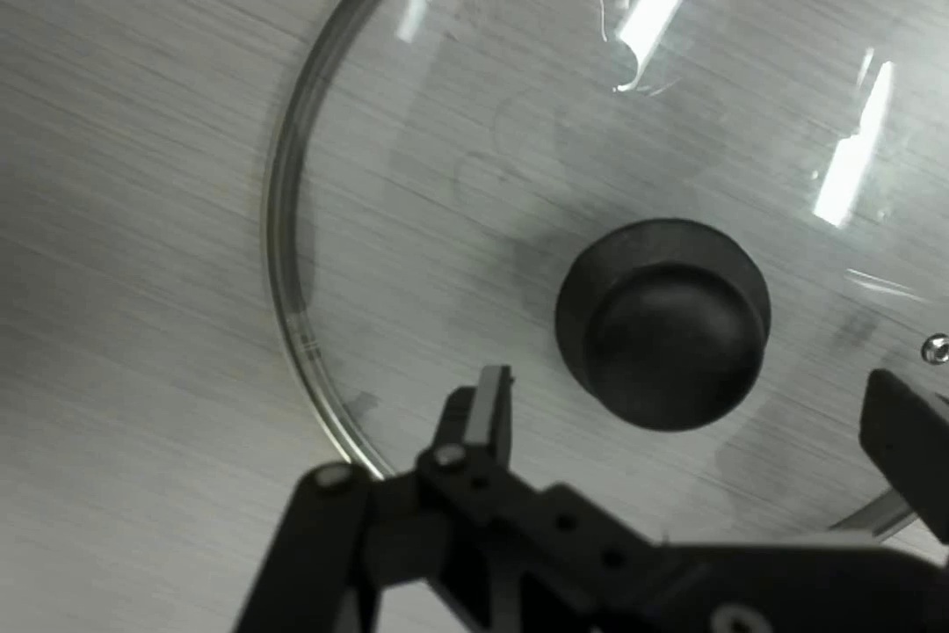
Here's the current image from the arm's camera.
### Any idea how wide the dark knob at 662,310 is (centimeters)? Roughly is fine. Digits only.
6

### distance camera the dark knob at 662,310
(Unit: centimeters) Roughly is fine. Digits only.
16

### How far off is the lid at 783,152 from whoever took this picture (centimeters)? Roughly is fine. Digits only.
19

